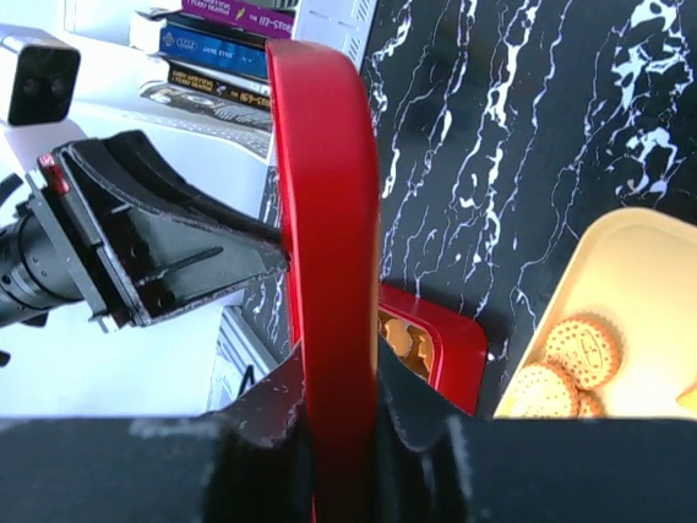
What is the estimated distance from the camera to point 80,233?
0.246 meters

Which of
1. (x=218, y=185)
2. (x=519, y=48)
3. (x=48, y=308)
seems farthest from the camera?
(x=218, y=185)

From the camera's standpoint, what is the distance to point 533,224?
363 mm

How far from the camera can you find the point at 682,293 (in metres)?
0.277

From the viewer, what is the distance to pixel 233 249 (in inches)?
9.87

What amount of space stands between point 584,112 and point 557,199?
0.062m

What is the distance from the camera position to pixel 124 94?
61.4 centimetres

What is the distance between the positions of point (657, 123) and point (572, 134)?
2.18 inches

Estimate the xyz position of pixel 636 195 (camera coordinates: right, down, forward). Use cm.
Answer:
(18.4, -4.2, 30.3)

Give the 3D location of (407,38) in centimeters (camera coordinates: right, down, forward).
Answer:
(5.9, -22.4, 48.3)

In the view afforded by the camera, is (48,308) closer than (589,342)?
Yes

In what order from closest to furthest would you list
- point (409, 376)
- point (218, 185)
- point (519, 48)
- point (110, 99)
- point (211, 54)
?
point (409, 376), point (519, 48), point (211, 54), point (110, 99), point (218, 185)

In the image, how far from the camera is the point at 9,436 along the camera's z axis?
0.110 ft

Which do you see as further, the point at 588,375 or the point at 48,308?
the point at 588,375

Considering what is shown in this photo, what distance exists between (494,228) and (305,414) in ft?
1.112

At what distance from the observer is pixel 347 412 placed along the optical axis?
81 mm

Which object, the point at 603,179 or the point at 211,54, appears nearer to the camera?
the point at 603,179

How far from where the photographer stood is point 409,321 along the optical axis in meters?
0.392

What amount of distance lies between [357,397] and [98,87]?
0.660 m

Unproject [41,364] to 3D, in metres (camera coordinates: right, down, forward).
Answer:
(-0.483, 0.162, 0.747)

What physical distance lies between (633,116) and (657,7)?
66 millimetres

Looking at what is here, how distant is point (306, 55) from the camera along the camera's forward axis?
0.074 meters

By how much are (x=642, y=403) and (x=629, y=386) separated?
0.012 metres
